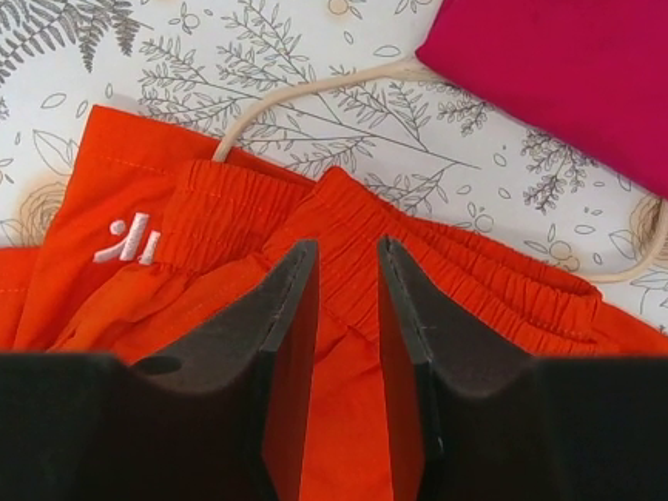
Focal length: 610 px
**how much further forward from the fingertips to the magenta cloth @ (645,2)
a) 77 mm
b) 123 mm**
b)

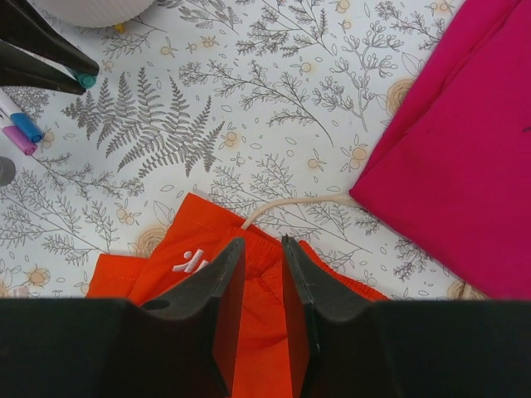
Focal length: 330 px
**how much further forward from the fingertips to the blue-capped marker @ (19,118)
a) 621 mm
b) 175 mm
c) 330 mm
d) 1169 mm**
b)

